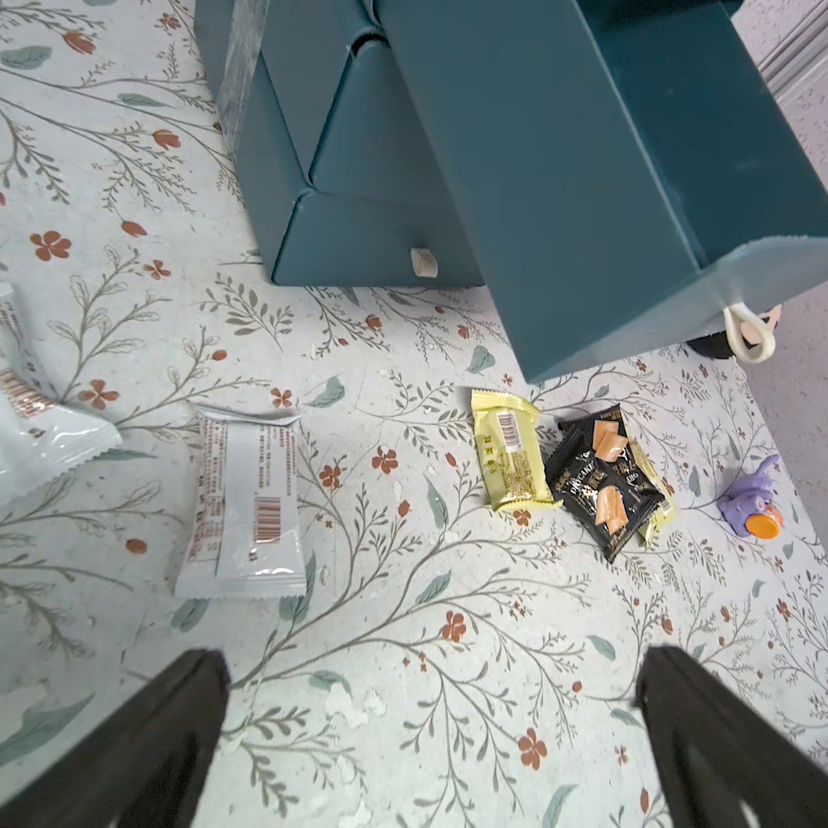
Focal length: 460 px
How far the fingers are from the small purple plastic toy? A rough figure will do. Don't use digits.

forty-four centimetres

